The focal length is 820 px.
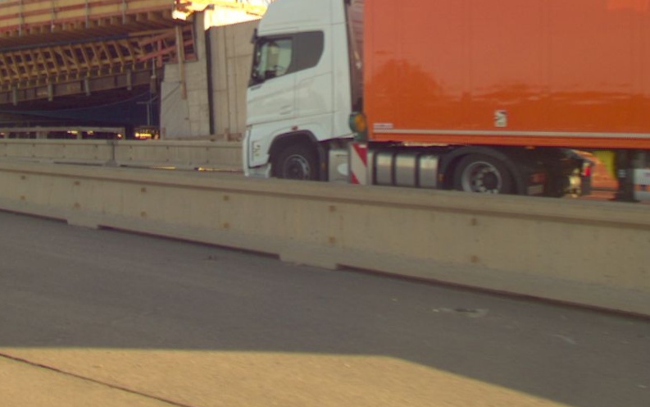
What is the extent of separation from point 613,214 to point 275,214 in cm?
340

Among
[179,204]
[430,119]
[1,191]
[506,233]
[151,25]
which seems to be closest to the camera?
[506,233]

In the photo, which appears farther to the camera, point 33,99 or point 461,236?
point 33,99

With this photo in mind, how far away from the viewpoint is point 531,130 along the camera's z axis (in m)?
12.4

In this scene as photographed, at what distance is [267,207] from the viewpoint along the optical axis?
28.5 feet

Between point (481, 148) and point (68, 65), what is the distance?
26.0 metres

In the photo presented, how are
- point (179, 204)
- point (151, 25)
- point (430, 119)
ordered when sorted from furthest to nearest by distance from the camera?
point (151, 25) → point (430, 119) → point (179, 204)

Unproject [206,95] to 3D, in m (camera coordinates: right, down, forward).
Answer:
(-3.85, -3.41, 26.40)

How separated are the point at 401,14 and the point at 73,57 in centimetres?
2063

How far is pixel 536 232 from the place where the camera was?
6819mm

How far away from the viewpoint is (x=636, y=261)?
253 inches

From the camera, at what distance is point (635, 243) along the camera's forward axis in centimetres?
643

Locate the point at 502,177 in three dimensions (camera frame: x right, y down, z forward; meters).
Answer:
(2.55, -0.40, 12.70)

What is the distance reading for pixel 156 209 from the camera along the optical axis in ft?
32.4

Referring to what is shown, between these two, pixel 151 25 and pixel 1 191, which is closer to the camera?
pixel 1 191

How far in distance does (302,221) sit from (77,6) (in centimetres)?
2241

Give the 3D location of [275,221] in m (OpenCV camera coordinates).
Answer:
(-0.52, 0.18, 8.65)

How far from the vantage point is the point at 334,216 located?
8139 mm

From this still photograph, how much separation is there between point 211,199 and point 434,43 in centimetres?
549

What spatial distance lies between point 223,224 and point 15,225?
3719mm

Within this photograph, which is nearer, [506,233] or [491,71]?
[506,233]

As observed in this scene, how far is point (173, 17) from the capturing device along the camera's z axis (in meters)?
26.1

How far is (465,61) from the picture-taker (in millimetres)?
12883
